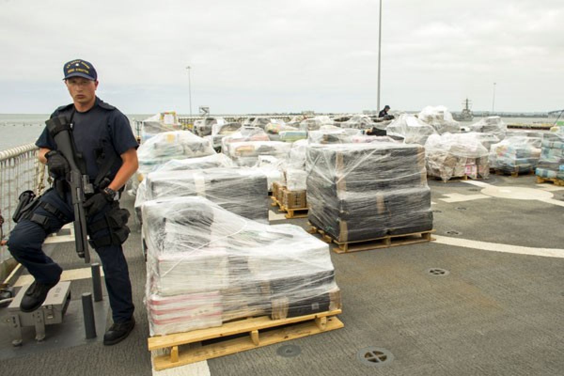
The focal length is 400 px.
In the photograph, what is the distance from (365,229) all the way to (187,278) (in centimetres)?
322

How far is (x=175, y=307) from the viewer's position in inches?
124

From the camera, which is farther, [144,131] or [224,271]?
[144,131]

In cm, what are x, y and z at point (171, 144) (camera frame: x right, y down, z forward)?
(-243, -96, 873)

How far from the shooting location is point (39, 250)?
10.4 feet

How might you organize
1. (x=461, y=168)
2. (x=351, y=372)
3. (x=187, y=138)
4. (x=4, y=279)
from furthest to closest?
(x=461, y=168)
(x=187, y=138)
(x=4, y=279)
(x=351, y=372)

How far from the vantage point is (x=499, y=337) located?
11.1ft

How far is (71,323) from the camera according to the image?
3789mm

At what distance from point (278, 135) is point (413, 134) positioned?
611 centimetres

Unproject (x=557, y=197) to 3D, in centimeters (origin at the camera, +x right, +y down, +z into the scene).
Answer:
(626, 22, 905)

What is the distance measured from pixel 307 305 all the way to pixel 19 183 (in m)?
4.89

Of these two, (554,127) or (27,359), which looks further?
(554,127)

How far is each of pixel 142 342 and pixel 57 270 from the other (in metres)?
0.95

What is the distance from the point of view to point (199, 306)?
322cm

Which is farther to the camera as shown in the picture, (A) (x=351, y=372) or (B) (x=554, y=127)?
(B) (x=554, y=127)

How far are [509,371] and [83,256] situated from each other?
3347mm

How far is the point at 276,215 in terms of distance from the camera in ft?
26.6

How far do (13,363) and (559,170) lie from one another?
467 inches

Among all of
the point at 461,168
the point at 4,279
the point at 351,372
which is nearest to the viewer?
the point at 351,372

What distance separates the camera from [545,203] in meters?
8.50

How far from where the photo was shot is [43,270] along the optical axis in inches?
128

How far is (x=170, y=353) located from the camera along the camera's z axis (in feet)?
10.3

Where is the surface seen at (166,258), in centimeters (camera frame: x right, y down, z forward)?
(-91, 56, 315)
